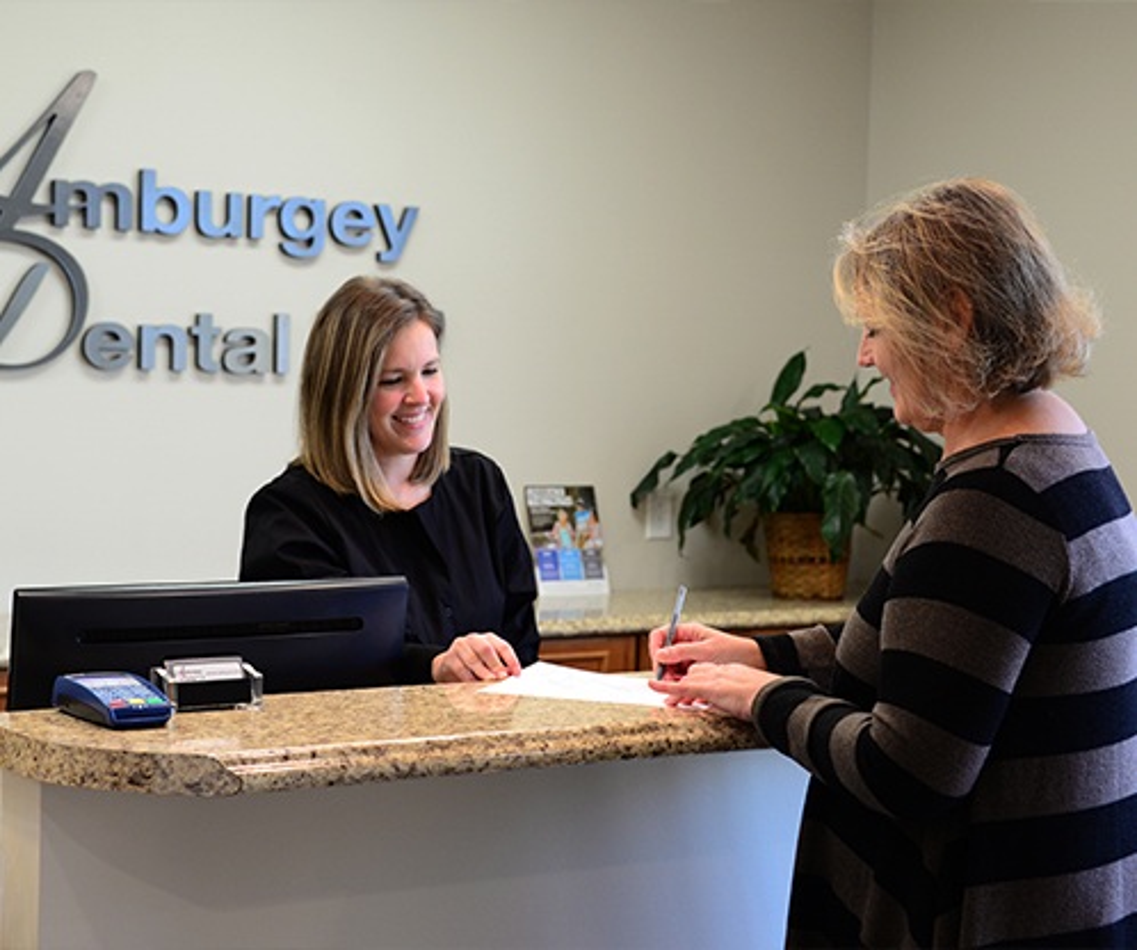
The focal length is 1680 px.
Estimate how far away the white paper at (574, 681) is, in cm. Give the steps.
Edge pixels: (483, 687), (665, 704)
Actual span: about 21.4 cm
Apparent span = sqrt((665 - 483)^2 + (704 - 687)^2) = 183 px
Distance from the camera = focal length * actual span / apparent span = 1680 * 21.4 / 183 = 196.5 cm
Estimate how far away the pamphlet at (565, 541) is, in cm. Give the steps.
Edge pixels: (558, 484), (574, 595)
Actual span: about 30.2 cm
Apparent span = sqrt((574 - 558)^2 + (595 - 484)^2) = 112 px
Distance from the camera = focal length * actual span / apparent span = 1680 * 30.2 / 112 = 453.0 cm
